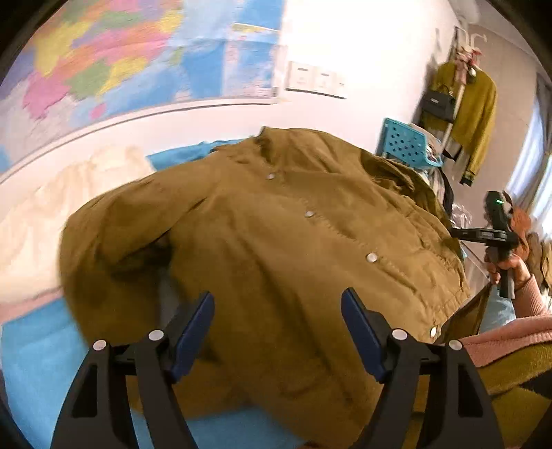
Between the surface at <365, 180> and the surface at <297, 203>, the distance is 15.0 centimetres.
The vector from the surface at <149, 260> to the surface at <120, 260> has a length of 3.8 centimetres.
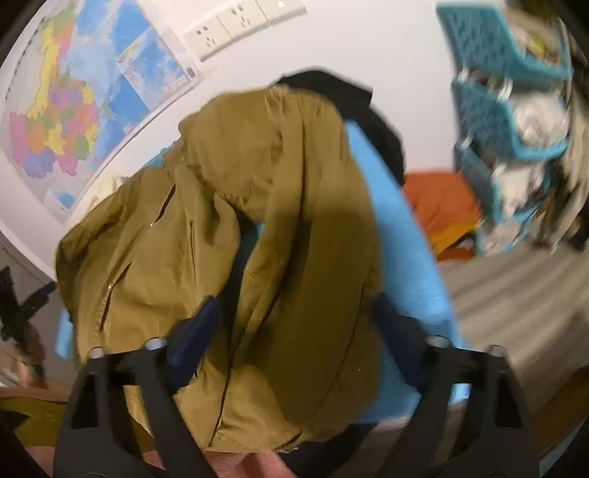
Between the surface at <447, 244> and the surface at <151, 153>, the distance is 73.7 centimetres.
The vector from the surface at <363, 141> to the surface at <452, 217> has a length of 41.1 centimetres.
